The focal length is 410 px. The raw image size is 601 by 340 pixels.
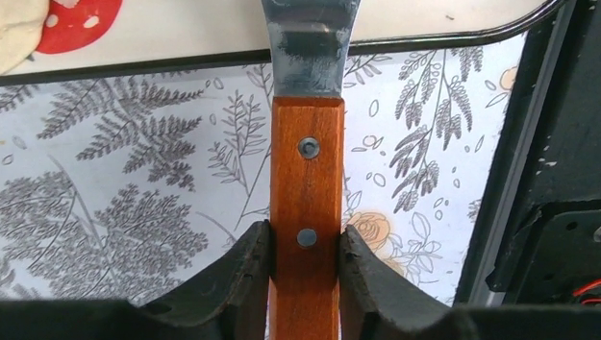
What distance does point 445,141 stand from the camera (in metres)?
0.195

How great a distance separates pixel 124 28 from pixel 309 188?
94 millimetres

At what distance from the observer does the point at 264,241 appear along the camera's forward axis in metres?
0.123

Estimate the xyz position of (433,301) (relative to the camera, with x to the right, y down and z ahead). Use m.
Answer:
(0.026, 0.025, 0.079)

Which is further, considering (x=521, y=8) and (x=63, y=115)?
(x=63, y=115)

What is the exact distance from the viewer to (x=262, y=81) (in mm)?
176

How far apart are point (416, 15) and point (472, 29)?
2.2 cm

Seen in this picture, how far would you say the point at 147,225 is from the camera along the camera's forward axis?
21.5cm

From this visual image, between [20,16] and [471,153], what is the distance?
194 mm

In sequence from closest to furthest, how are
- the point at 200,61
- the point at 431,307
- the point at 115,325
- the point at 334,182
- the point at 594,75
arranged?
the point at 115,325
the point at 431,307
the point at 334,182
the point at 200,61
the point at 594,75

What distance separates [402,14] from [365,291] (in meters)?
0.114

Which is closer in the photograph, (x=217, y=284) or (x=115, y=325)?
(x=115, y=325)

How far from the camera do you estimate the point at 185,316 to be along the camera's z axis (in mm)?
68

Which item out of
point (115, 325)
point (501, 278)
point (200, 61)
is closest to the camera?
point (115, 325)

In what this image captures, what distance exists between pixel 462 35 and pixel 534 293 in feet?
0.597

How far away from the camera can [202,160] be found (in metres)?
0.196

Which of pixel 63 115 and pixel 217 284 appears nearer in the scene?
pixel 217 284

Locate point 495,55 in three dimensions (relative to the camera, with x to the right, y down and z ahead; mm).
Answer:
(83, -48, 173)

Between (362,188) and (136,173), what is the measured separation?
110 mm

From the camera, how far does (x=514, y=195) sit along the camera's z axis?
219 millimetres

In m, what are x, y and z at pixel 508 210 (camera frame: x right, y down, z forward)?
(0.116, 0.023, 0.227)

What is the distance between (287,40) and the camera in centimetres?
12.6

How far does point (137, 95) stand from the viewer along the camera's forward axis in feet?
0.579
